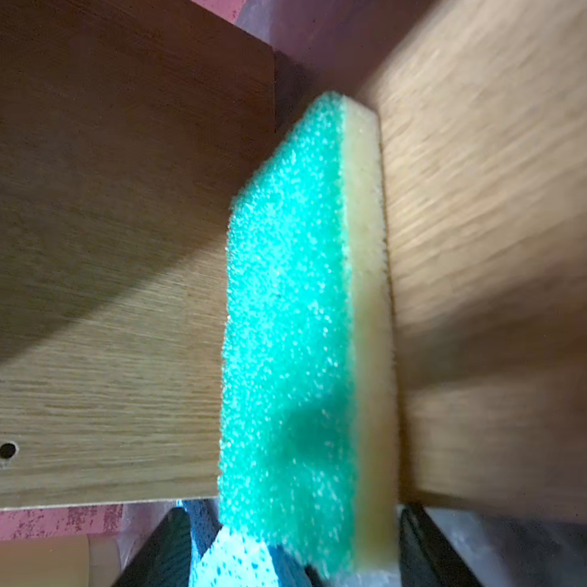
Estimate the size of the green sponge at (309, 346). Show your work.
Physical span ≈ 12.1 cm
Edge pixels: (307, 562), (312, 105)
Apparent span = √((312 - 307)² + (562 - 105)²) = 457 px
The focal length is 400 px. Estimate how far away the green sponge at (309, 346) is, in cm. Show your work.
Distance from the camera = focal length · physical span / apparent span = 400 · 12.1 / 457 = 10.6 cm
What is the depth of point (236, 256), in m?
0.161
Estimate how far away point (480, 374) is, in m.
0.085
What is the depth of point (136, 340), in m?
0.172
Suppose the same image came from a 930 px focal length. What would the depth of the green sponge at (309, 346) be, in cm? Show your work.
Distance from the camera = focal length · physical span / apparent span = 930 · 12.1 / 457 = 24.6 cm
